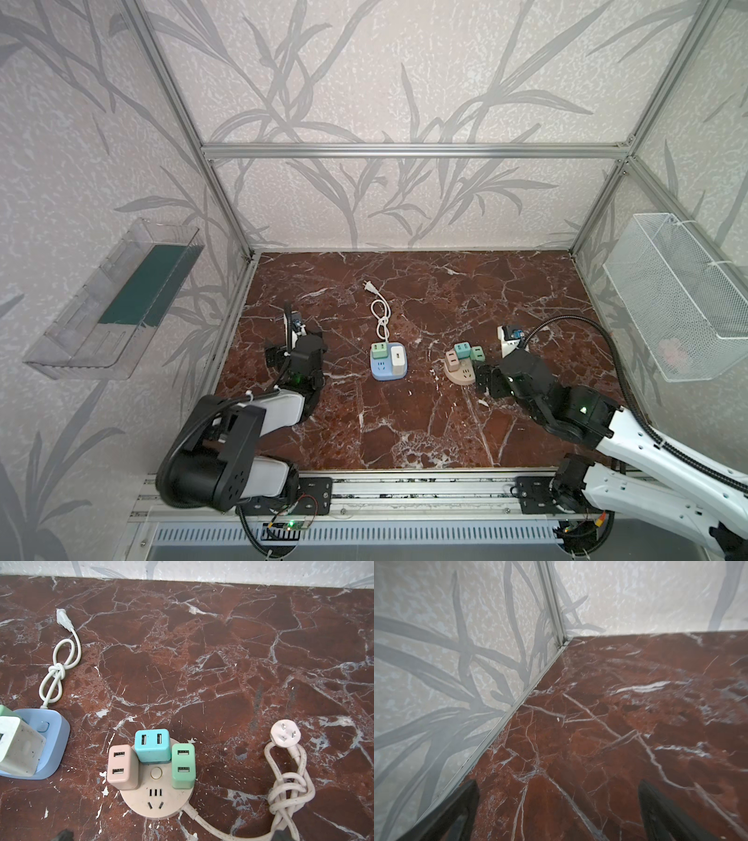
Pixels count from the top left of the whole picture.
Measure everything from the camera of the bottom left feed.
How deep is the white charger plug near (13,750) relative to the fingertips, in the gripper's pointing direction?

~133 mm.

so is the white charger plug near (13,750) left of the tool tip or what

Yes.

